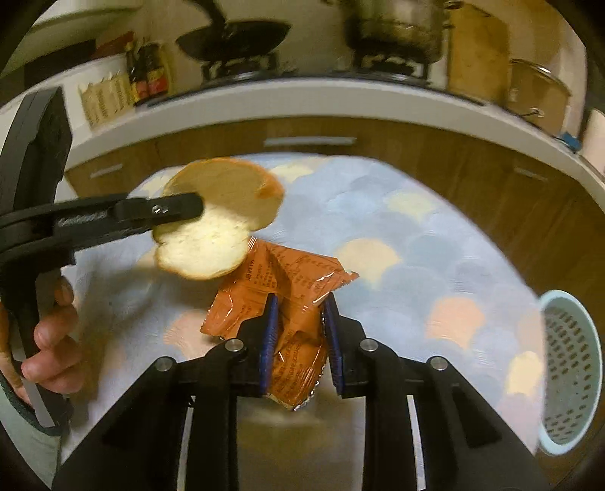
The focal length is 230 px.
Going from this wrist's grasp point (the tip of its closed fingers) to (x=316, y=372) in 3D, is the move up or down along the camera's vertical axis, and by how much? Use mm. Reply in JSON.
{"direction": "down", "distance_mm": 25}

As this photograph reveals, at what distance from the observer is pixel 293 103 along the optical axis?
0.981ft

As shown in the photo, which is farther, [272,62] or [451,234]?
[272,62]

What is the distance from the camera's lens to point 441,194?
0.402 meters

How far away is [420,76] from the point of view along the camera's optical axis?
0.457m

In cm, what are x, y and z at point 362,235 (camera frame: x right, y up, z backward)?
(5.5, 1.1, -20.7)

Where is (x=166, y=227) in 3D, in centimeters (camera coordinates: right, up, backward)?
(-9.2, 1.3, -14.0)

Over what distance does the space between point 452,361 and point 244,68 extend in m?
0.711

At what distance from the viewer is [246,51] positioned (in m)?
0.414

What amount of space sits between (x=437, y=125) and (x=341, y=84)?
0.168 metres

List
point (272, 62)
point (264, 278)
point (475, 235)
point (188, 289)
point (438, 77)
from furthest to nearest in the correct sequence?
1. point (438, 77)
2. point (272, 62)
3. point (475, 235)
4. point (188, 289)
5. point (264, 278)

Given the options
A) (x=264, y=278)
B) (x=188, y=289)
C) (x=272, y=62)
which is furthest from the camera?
(x=272, y=62)

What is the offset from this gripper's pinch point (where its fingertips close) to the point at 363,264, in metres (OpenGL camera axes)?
(0.049, 0.022, -0.057)

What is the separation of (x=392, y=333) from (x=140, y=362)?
191 millimetres

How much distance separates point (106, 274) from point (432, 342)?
1.031 ft

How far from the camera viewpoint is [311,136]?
347mm

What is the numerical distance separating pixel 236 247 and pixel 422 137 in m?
0.353

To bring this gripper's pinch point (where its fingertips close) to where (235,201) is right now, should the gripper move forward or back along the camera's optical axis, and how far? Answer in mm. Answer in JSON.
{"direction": "forward", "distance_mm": 31}

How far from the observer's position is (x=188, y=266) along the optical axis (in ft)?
0.452

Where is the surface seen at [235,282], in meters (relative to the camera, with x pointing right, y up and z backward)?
(-0.044, -0.023, -0.148)

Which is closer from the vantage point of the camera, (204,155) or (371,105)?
(371,105)

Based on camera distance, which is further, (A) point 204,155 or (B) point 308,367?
(A) point 204,155

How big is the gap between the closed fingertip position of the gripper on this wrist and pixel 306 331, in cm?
2.7

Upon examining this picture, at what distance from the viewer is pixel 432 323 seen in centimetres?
14.7

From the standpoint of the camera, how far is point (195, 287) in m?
0.179

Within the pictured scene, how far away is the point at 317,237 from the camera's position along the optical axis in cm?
20.9

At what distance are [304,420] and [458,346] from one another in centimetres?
11.9
